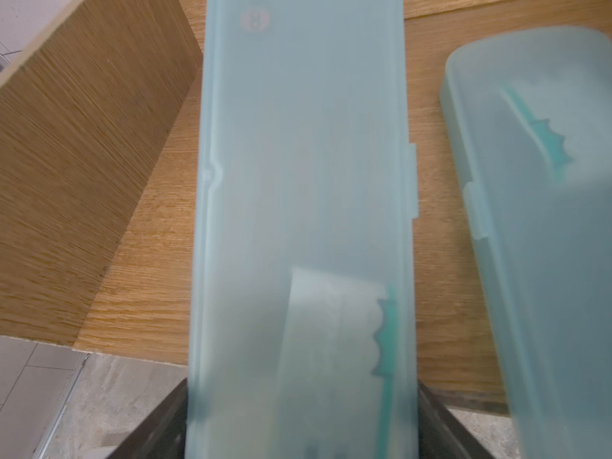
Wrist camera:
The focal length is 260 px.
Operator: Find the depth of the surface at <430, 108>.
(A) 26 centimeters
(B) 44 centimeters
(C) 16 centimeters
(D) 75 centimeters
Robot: C
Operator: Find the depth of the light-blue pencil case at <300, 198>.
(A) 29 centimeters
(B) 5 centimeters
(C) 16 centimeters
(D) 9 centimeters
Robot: D
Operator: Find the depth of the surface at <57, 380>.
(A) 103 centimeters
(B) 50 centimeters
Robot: B
